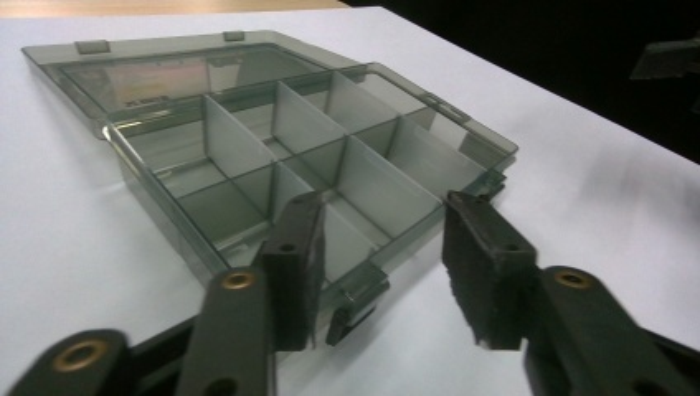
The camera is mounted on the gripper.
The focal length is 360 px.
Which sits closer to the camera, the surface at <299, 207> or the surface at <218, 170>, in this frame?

It looks like the surface at <299, 207> is nearer.

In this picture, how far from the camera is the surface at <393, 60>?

The camera is 409 millimetres from the surface at <393, 60>.

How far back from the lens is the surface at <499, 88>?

426 millimetres, roughly.

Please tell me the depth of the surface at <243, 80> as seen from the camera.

Around 288 millimetres.

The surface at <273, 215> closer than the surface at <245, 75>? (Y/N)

Y

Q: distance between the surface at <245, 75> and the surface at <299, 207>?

Close to 237 millimetres.

